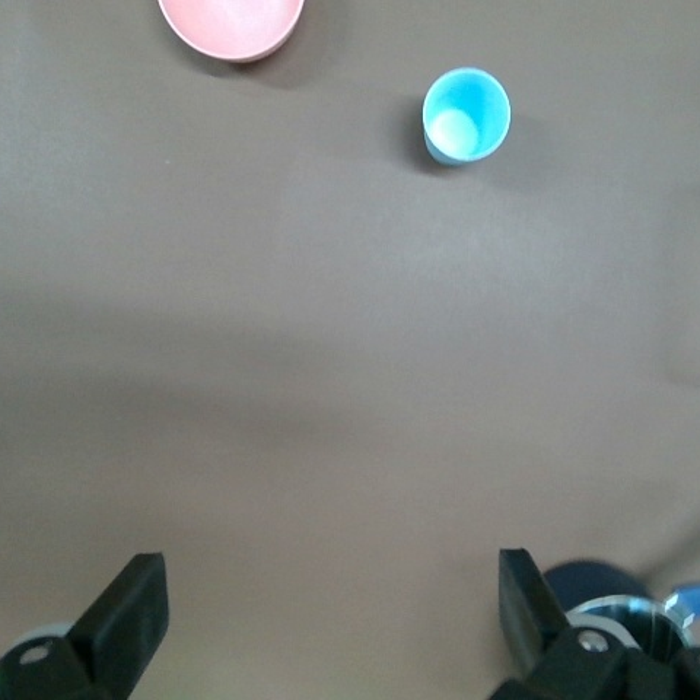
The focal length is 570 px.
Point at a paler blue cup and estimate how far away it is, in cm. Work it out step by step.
Pixel: (467, 110)
Edges: (423, 116), (509, 116)
Apparent span = 509 − 423 = 86 px
Actual span ≈ 8.0 cm
Depth = focal length × actual span / apparent span = 570 × 8.0 / 86 = 53.0 cm
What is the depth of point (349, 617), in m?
0.641
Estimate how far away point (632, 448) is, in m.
0.616
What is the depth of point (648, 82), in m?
0.562
